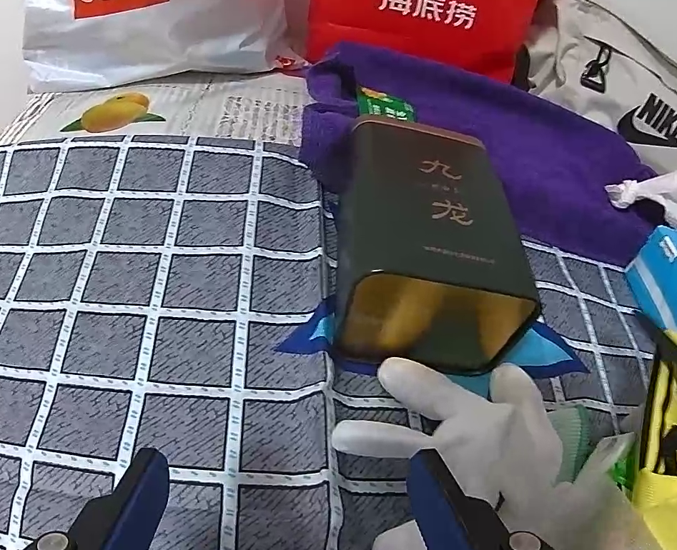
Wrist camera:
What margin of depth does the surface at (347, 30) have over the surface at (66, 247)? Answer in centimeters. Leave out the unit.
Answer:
19.2
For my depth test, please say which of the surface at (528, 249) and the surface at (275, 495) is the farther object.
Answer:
surface at (528, 249)
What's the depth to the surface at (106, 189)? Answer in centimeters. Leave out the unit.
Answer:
23.5
